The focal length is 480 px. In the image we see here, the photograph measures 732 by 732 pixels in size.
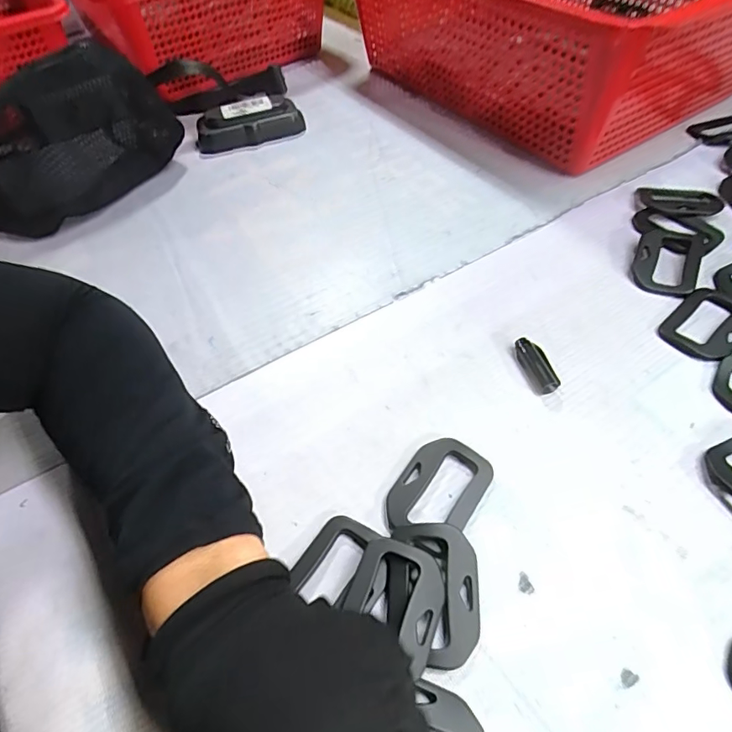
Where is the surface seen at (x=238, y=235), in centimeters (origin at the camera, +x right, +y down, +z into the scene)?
(-10.4, -10.7, 39.7)

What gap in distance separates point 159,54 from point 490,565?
0.568 meters

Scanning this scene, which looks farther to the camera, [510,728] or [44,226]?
[44,226]

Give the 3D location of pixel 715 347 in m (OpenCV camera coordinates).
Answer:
(0.224, -0.012, 0.310)

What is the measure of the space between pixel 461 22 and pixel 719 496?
0.445 meters

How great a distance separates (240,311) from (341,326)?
0.074 metres

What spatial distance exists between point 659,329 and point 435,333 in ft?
0.490

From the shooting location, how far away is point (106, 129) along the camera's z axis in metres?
0.405

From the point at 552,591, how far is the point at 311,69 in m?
0.630

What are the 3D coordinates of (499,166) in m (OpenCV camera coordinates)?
(0.127, -0.189, 0.460)

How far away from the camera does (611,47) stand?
0.329 metres

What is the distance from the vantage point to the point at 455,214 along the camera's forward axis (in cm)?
40.5

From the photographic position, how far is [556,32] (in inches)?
14.45

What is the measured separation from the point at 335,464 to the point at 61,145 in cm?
35.1

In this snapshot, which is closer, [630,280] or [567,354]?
[567,354]

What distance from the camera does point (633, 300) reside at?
13.51 inches

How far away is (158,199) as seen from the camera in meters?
0.442

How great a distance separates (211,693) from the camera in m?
0.153

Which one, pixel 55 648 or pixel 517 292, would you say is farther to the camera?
pixel 517 292

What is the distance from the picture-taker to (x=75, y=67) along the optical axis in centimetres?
38.8

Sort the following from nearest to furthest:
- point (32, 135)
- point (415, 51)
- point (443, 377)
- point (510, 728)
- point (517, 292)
point (510, 728) < point (443, 377) < point (517, 292) < point (32, 135) < point (415, 51)

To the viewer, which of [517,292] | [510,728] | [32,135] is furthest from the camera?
[32,135]

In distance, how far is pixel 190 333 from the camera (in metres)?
0.337
